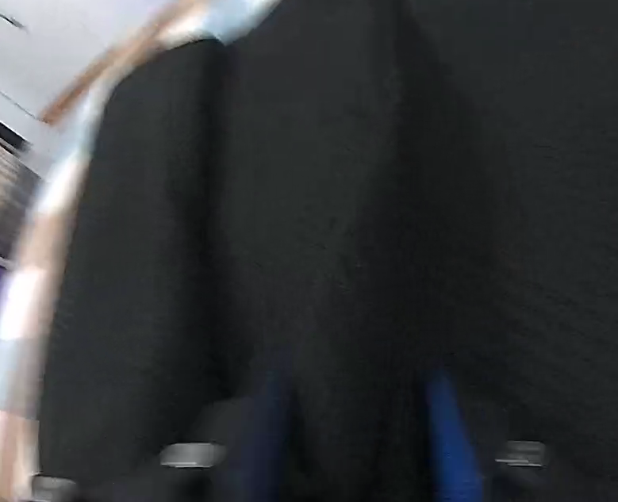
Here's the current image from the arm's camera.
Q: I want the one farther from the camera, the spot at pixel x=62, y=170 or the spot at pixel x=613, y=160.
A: spot at pixel x=62, y=170
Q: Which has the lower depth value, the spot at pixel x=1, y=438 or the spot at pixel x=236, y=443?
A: spot at pixel x=236, y=443
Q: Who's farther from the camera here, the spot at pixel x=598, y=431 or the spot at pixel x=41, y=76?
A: spot at pixel x=41, y=76
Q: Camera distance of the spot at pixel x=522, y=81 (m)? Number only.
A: 0.163
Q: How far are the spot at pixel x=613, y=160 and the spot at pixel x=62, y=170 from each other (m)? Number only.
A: 0.561
